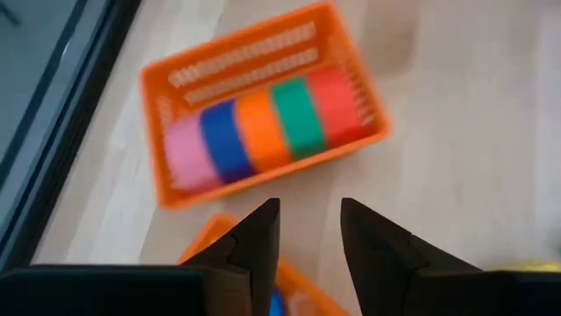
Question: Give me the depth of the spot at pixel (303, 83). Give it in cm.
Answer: 18.2 cm

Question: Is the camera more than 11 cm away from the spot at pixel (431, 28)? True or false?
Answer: True

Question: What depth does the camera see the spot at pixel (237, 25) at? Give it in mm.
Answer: 286 mm

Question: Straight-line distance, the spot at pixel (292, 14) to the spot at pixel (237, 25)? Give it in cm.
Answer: 10.0 cm

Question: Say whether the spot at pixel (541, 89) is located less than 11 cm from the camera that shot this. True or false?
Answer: False

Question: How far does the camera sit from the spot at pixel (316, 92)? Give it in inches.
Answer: 7.0 in

